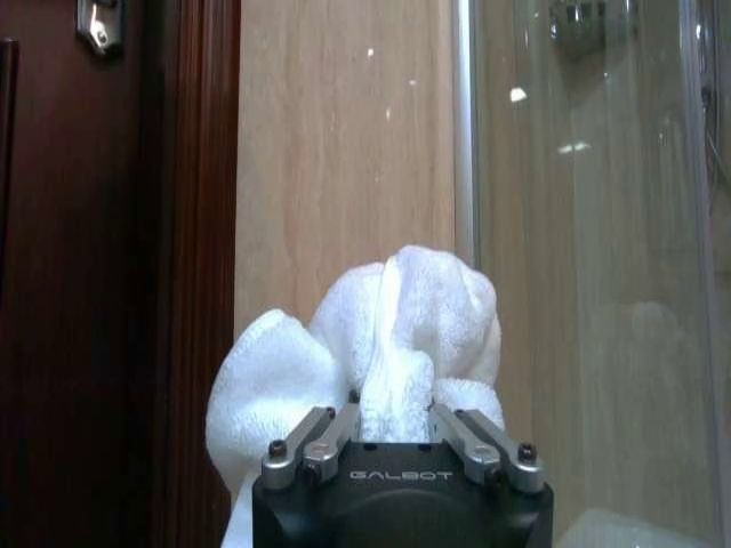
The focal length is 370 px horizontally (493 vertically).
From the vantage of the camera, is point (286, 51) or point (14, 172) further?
point (286, 51)

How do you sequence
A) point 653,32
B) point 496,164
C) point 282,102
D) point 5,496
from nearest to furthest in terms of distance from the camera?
point 5,496 < point 282,102 < point 653,32 < point 496,164

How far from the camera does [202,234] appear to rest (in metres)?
0.410

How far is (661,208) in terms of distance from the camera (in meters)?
0.583

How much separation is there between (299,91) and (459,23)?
19.36 inches

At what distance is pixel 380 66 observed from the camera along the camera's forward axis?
2.162ft

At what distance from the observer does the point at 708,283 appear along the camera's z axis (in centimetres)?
53.6

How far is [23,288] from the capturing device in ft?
1.288

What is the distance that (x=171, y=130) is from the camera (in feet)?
1.352

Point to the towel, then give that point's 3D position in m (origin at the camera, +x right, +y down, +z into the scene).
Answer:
(390, 331), at (0.010, 0.022, 0.199)

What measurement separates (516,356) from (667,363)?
23.3 centimetres

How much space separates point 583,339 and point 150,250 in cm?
67.2

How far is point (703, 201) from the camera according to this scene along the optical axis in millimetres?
546

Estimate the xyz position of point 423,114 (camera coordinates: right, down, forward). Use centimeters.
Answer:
(10.5, -24.4, 74.2)

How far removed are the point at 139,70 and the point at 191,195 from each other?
0.178 m

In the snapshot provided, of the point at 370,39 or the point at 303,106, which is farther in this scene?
the point at 370,39

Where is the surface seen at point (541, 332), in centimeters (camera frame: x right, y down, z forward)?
(32.3, 7.9, 69.6)

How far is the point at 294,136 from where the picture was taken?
0.522 metres
